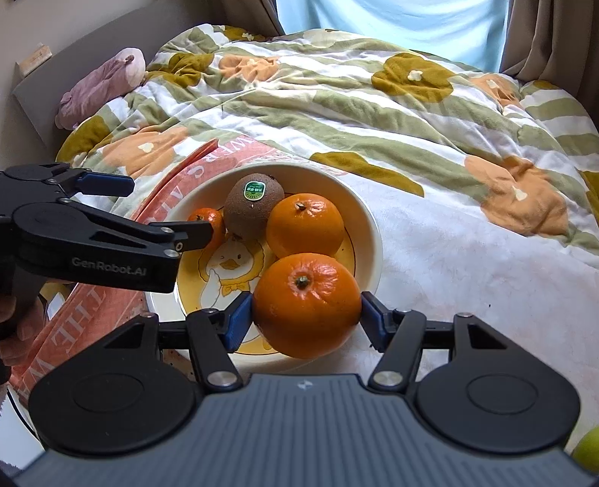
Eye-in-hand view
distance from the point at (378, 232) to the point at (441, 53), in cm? About 132.3 centimeters, straight-line.
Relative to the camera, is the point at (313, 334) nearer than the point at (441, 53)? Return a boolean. True
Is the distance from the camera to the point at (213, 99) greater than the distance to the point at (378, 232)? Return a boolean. True
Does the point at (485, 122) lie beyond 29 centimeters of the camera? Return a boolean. True
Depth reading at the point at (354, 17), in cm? Roughly 104.2 centimeters.
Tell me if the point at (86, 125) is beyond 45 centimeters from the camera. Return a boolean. True
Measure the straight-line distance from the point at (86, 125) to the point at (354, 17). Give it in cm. About 128.0 centimeters.
